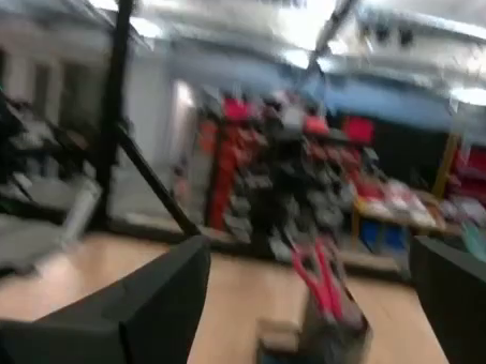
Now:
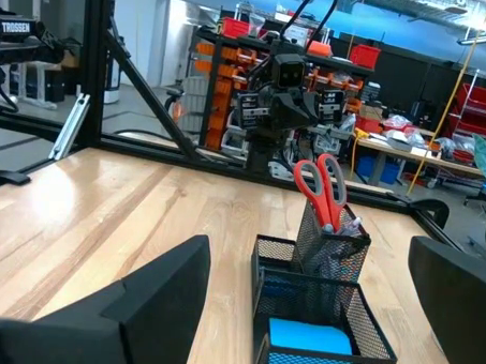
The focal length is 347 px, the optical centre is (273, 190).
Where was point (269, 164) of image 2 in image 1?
[272, 243]
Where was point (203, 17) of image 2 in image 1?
[206, 99]
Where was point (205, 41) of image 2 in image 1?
[208, 121]
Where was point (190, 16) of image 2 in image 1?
[193, 99]
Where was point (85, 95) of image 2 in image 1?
[96, 188]
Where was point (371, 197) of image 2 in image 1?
[374, 272]
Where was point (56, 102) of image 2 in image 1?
[65, 181]
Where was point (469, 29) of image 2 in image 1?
[458, 101]
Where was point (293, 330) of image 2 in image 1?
out of view
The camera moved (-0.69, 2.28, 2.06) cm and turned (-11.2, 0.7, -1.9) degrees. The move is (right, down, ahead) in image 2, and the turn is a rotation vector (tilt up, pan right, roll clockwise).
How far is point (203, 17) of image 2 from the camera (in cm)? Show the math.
In image 1: (206, 99)
Lens distortion: small
Without the rotation = (206, 99) rotated by (11.2, -0.7, 1.9) degrees = (201, 19)
Parallax in x = 201 - 203 = -2 px, too small to triangulate
Depth by eye: about 469.4 cm
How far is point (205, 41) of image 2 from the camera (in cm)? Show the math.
In image 1: (208, 121)
Lens distortion: small
Without the rotation = (208, 121) rotated by (11.2, -0.7, 1.9) degrees = (203, 44)
Parallax in y = 44 - 41 = 3 px, too small to triangulate
Depth by eye: about 259.7 cm
